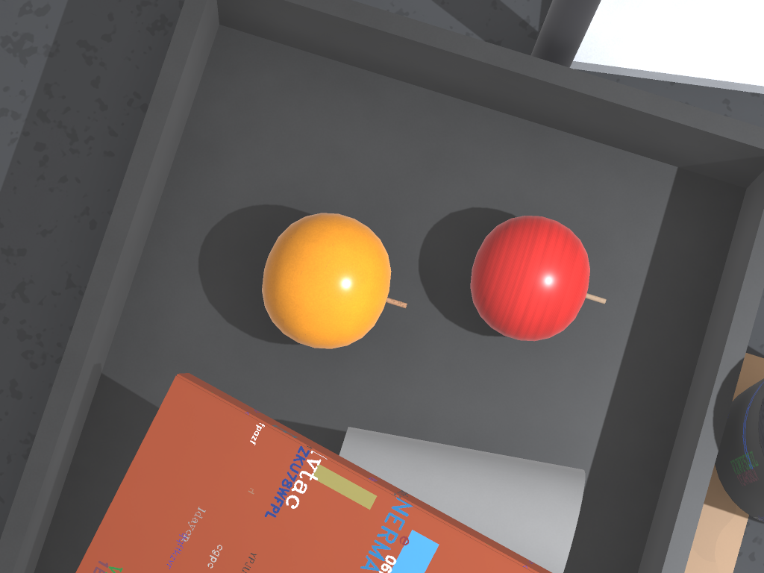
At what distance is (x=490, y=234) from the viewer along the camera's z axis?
1017 mm

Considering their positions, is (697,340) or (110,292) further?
(697,340)

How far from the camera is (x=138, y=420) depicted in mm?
1033

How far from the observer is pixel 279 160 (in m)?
1.060

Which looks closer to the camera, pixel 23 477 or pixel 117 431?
pixel 23 477

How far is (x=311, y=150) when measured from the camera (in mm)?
1062

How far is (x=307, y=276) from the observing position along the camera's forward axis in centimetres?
98.5

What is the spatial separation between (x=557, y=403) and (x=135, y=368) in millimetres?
209

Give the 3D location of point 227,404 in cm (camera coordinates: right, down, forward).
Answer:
(-6.9, 5.3, 94.3)

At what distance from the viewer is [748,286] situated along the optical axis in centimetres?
98.5

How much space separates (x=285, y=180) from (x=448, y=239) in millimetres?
87

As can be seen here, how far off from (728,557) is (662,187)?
0.616ft

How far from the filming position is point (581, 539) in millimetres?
1032

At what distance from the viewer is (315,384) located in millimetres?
1040

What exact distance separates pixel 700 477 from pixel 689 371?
0.094 m

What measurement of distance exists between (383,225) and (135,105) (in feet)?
0.457

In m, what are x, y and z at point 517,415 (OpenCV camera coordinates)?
(0.067, 0.064, 1.042)

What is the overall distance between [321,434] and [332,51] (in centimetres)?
19.2

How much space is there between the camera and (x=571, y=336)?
41.35 inches

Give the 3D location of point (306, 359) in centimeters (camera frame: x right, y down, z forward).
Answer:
(-3.7, 3.6, 104.2)
